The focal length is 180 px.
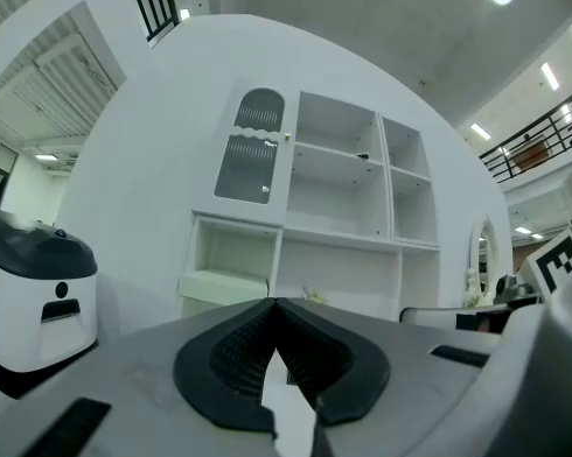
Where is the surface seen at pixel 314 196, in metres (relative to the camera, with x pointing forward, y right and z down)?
(0.841, 0.140, -0.154)

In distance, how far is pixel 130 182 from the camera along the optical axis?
690mm

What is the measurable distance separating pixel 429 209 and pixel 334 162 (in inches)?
19.96

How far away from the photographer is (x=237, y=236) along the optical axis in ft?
2.408

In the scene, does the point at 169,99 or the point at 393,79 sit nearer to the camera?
the point at 169,99

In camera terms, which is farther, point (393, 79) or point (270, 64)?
point (393, 79)

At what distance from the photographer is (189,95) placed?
0.827 m

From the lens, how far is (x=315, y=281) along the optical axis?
2.553 ft

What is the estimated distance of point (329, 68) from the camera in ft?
3.478

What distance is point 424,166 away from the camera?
0.744 meters

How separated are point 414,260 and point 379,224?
13.54 inches

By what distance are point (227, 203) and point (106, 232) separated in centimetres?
72.4

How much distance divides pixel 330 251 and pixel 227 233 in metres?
0.474

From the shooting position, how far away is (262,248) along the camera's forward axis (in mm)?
743

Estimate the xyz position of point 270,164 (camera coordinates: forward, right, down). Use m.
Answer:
(0.561, -0.051, -0.212)

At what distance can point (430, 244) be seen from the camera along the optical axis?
627mm

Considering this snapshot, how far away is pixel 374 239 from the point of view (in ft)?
1.933

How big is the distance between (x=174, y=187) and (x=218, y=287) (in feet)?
1.862

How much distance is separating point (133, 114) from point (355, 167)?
53.02 inches

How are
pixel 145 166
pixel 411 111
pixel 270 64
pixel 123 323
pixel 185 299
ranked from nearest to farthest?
pixel 185 299
pixel 123 323
pixel 145 166
pixel 270 64
pixel 411 111

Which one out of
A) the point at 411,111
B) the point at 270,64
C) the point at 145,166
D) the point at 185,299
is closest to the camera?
the point at 185,299

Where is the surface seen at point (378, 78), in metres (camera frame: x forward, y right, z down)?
(1.153, 0.853, -1.290)

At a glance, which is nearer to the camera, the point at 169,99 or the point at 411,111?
the point at 169,99
